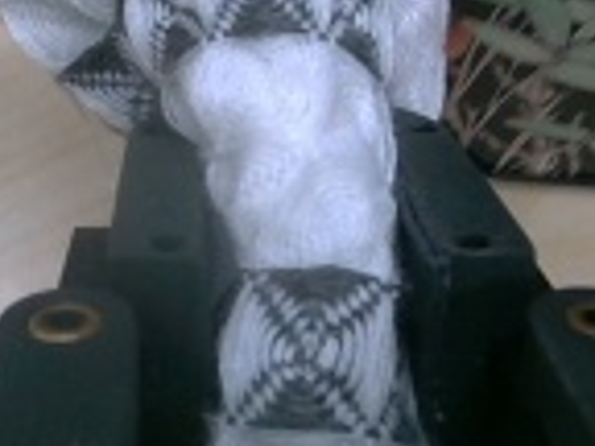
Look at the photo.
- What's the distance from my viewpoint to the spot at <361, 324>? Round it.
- Approximately 0.08 m.
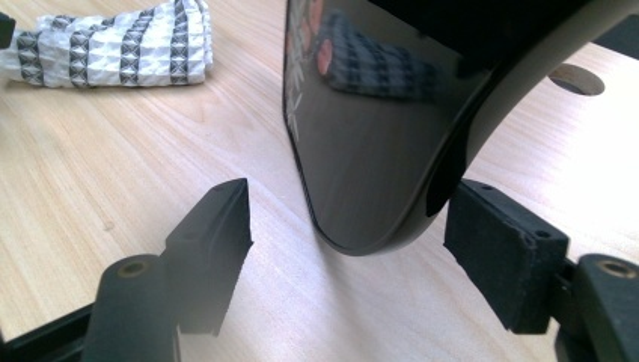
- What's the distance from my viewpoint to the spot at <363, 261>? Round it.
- Approximately 0.18 m.
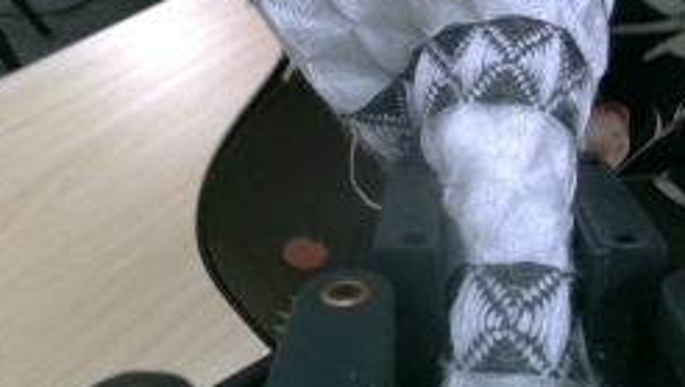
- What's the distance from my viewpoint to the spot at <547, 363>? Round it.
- Approximately 0.07 m.
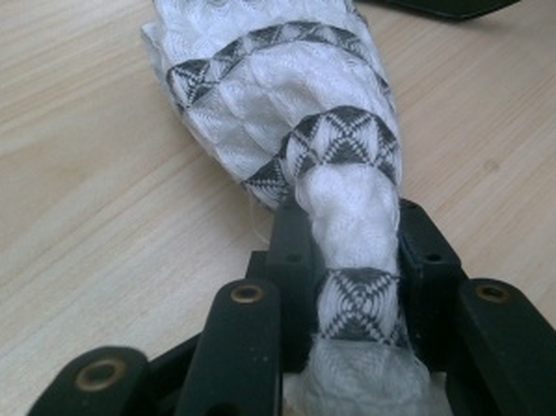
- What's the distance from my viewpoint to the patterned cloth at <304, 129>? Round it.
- Approximately 0.08 m.
